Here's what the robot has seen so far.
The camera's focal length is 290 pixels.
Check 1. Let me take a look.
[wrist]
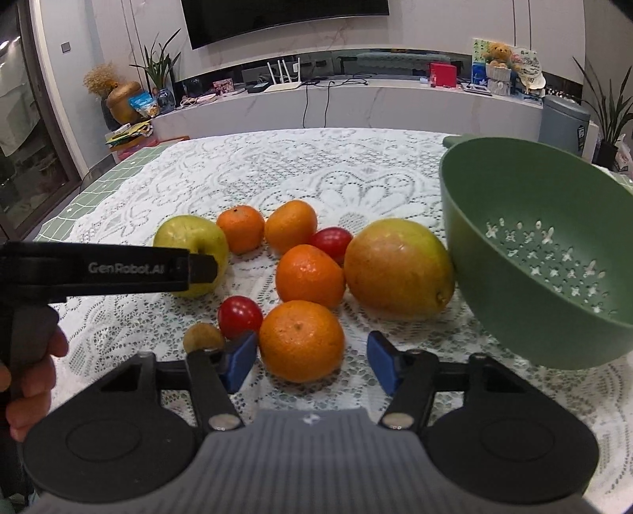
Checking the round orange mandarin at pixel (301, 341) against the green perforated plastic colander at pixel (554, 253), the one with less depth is the round orange mandarin.
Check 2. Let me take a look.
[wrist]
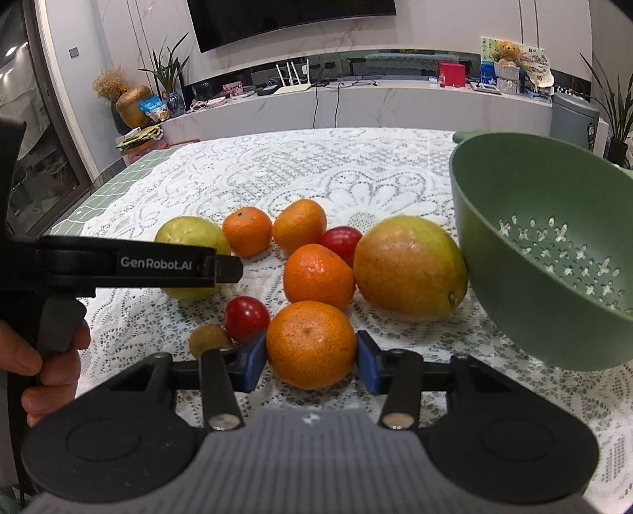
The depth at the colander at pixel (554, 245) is 196 mm.
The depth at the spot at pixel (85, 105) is 1731 mm.
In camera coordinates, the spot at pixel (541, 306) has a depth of 93 mm.
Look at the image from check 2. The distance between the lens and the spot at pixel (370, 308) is 194 mm.
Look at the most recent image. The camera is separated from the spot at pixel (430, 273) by 144 mm.
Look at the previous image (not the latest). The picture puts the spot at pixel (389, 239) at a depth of 164 mm.
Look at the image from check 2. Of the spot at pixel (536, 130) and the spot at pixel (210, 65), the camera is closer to the spot at pixel (536, 130).
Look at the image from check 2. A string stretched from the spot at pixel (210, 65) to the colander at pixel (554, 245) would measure 2159 mm.
